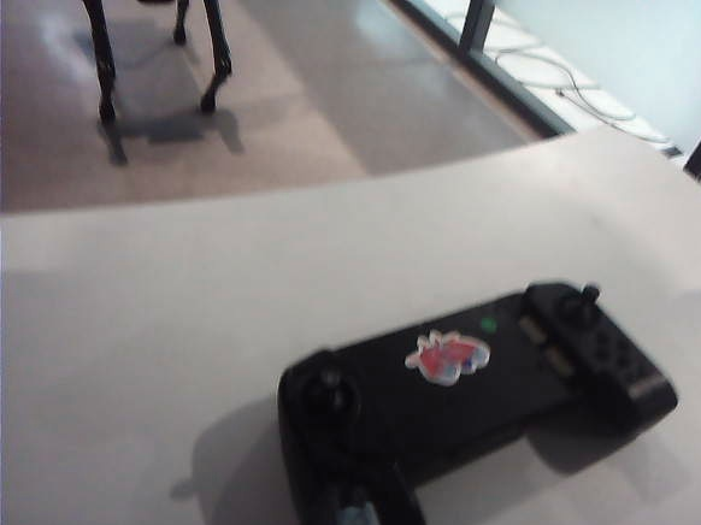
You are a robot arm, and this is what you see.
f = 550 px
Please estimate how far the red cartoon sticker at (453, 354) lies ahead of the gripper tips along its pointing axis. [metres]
Roughly 0.202 m
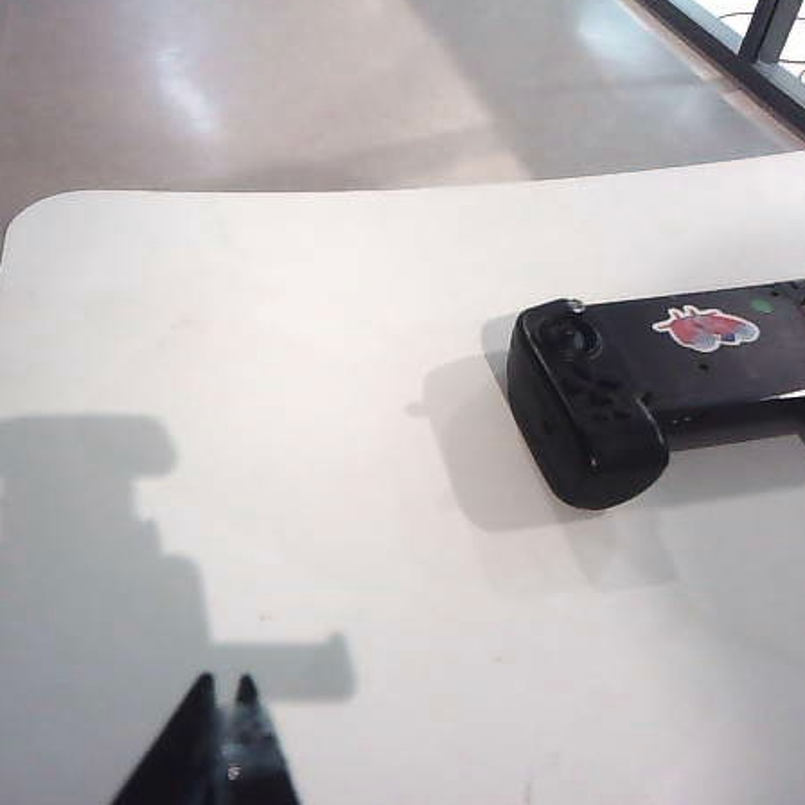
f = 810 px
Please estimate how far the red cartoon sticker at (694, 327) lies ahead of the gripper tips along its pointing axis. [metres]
Roughly 0.308 m
